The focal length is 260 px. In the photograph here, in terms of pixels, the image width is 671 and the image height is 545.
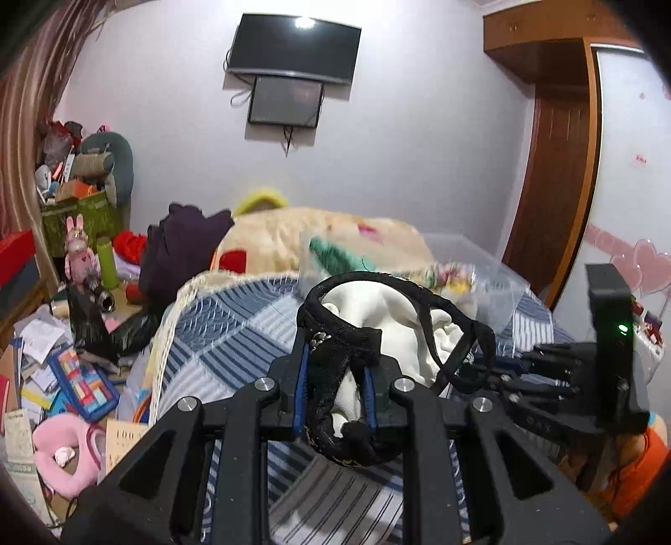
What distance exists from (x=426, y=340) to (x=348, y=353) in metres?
0.055

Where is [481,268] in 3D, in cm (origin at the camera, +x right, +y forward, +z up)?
(21.5, 33.9, 0.5)

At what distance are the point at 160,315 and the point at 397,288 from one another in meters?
0.623

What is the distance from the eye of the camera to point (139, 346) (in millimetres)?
435

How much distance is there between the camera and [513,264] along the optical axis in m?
2.044

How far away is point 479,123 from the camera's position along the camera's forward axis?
5.170 feet

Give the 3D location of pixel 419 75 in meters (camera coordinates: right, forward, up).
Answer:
(0.571, 1.324, 1.347)

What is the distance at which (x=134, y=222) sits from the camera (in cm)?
130.4

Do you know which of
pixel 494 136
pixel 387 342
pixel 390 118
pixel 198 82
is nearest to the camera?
pixel 387 342

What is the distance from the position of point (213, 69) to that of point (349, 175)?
112.7 centimetres

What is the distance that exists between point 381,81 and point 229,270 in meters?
1.510

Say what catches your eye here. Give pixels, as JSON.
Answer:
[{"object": "wall screen", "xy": [294, 46]}]

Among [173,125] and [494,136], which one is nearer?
[173,125]

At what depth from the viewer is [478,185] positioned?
6.025ft

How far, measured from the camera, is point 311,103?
4.072ft

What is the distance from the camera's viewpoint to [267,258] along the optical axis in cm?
64.5

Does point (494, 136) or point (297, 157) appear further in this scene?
point (494, 136)

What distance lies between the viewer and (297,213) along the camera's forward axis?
83.7cm
